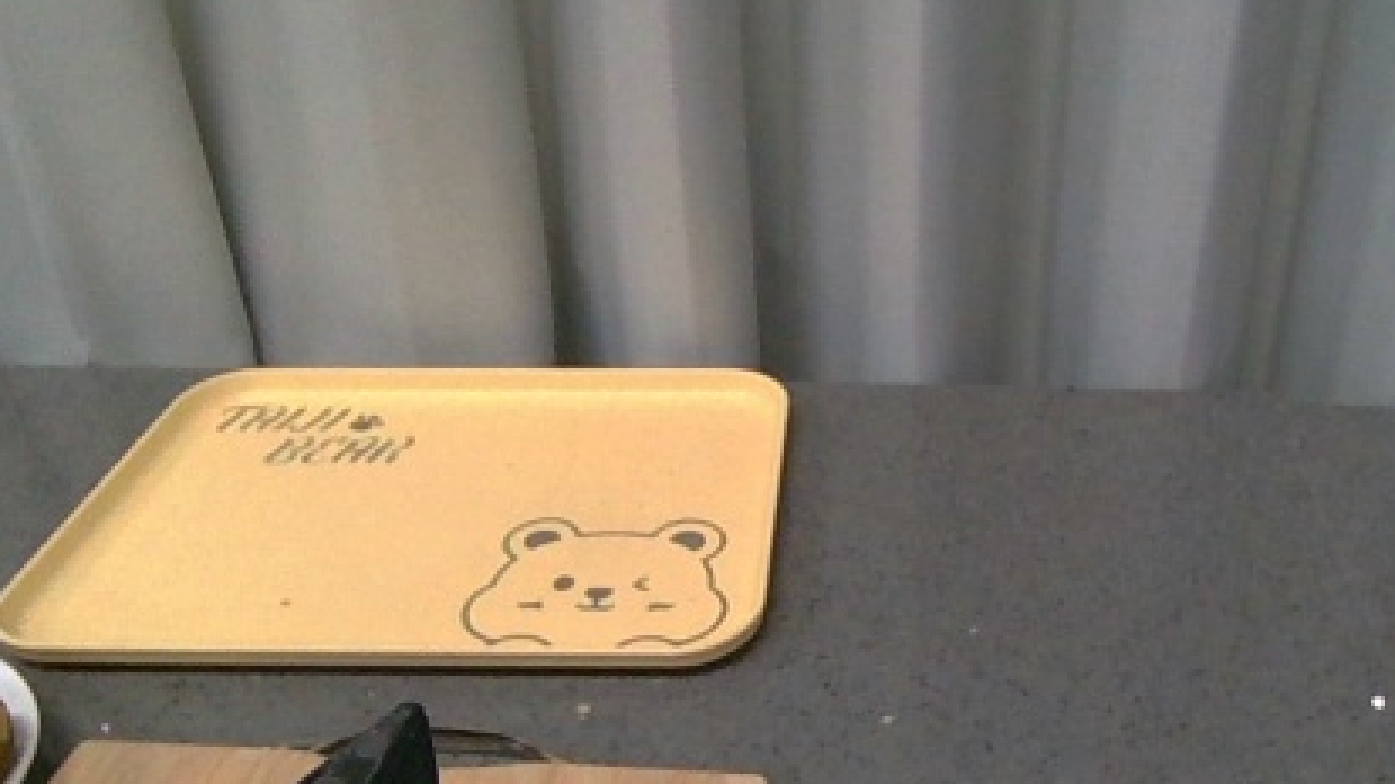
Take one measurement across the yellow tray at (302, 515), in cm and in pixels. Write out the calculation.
True size ≈ 31.8 cm
Edges: (73, 513), (776, 520)
Apparent size = sqrt((776 - 73)^2 + (520 - 513)^2) = 703 px
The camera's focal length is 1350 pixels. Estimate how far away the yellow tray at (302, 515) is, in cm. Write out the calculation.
Depth = focal length * true size / apparent size = 1350 * 31.8 / 703 = 61.1 cm
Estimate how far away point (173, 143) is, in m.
0.679
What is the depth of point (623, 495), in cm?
63.3
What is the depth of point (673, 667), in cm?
52.6
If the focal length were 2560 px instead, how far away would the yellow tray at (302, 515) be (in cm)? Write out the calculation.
Depth = focal length * true size / apparent size = 2560 * 31.8 / 703 = 115.8 cm
